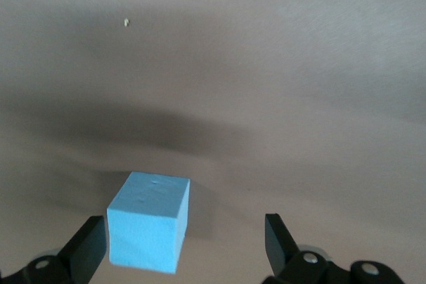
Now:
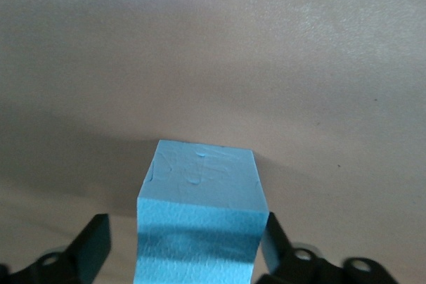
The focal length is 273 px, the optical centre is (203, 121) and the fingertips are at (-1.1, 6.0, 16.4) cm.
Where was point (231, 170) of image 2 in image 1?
[168, 192]
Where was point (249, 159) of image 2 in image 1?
[184, 185]
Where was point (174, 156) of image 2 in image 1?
[137, 183]
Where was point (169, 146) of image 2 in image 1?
[136, 176]
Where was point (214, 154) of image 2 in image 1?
[162, 181]
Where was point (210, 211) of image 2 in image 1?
[146, 218]
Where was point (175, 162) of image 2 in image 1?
[136, 187]
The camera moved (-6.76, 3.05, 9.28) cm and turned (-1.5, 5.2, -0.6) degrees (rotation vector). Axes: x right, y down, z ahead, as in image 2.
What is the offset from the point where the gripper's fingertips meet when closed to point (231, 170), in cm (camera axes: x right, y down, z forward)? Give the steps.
In image 1: (168, 192)
Lens distortion: small
Without the rotation = (168, 192) rotated by (1.5, -5.2, 0.6) degrees = (142, 185)
Shift in x = 142 - 231 = -89 px
Pixels from centre = 142 - 203 = -61 px
Depth = (focal length × move right - pixels from centre × move ahead) / shift = (273 × (-6.76) - (-61) × 9.28) / (-89) = (-1845.48 - (-566.08)) / (-89) = -1279.4 / (-89) = 14.4 cm
Right of the camera = (x - centre x) × depth / focal length = (231 - 203) × 14.4 / 273 = 1.5 cm
Down from the camera = (y - centre y) × depth / focal length = (170 - 121) × 14.4 / 273 = 2.6 cm
Offset = (right, down, depth) - fingertips = (1.5, 2.6, 14.4) - (-1.1, 6.0, 16.4) = (2.6, -3.4, -2.0) cm
If I closed now, would that point be between the fingertips? no
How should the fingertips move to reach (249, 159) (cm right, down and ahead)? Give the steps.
In image 1: (184, 185)
Lens distortion: small
Without the rotation = (184, 185) rotated by (1.5, -5.2, 0.6) degrees = (158, 178)
Shift in x = 158 - 249 = -91 px
Pixels from centre = 158 - 203 = -45 px
Depth = (focal length × move right - pixels from centre × move ahead) / shift = (273 × (-6.76) - (-45) × 9.28) / (-91) = (-1845.48 - (-417.6)) / (-91) = -1427.88 / (-91) = 15.7 cm
Right of the camera = (x - centre x) × depth / focal length = (249 - 203) × 15.7 / 273 = 2.6 cm
Down from the camera = (y - centre y) × depth / focal length = (159 - 121) × 15.7 / 273 = 2.2 cm
Offset = (right, down, depth) - fingertips = (2.6, 2.2, 15.7) - (-1.1, 6.0, 16.4) = (3.7, -3.8, -0.7) cm
If I closed now, would that point be between the fingertips? no
